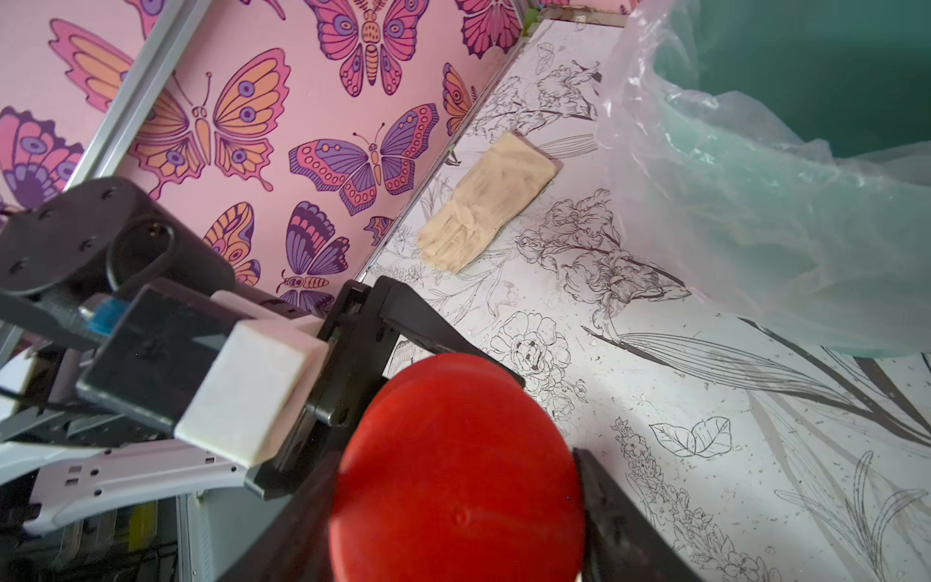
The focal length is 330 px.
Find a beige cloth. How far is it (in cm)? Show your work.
Location: (512, 172)
Edge pixels: (429, 264), (533, 149)
Apparent size = √((533 − 429)² + (264 − 149)²) = 155 px
True size ≈ 24.1 cm
Depth = focal length × true size ÷ apparent size = 330 × 24.1 ÷ 155 = 51.3 cm
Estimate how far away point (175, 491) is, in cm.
35.4
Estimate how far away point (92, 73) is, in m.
0.387
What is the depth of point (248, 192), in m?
0.542
